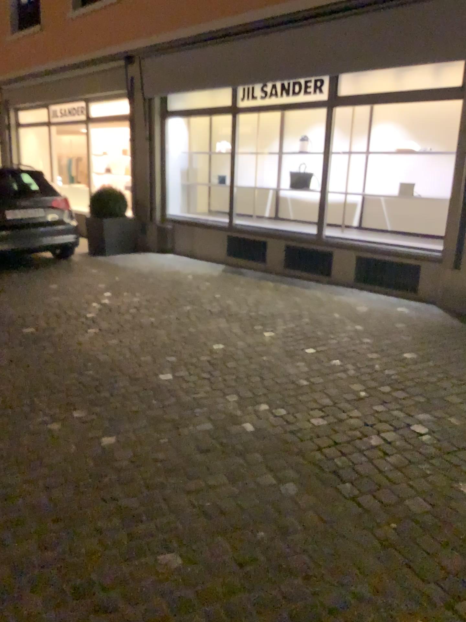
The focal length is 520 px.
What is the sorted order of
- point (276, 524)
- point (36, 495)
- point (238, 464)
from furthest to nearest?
point (238, 464) → point (36, 495) → point (276, 524)

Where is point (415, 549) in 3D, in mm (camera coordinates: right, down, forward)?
(686, 917, 1950)

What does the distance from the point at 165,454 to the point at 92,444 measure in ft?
1.29

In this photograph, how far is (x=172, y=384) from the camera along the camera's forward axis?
11.2 feet

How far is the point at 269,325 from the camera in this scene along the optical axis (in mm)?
4562

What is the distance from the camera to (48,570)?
5.98 feet

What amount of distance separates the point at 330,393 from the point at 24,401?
1891 millimetres

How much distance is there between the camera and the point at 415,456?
2557 mm

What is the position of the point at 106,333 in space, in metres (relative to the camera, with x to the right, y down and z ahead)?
(-1.06, 0.24, 4.41)

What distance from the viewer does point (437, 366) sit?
369cm

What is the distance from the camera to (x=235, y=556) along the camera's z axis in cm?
190

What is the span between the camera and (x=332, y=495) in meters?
2.26

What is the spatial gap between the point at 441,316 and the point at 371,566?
3501 millimetres

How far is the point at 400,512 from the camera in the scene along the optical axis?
2.15 metres

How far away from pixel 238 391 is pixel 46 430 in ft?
3.82

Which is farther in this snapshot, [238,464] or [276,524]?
[238,464]

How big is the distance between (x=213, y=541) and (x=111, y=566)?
380 mm

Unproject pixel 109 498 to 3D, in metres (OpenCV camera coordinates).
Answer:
(-0.53, 0.83, 2.23)

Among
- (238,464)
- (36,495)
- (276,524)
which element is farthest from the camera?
(238,464)

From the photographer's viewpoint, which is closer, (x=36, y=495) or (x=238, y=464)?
(x=36, y=495)

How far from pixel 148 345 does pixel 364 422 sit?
6.22 ft

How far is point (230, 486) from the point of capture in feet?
7.64
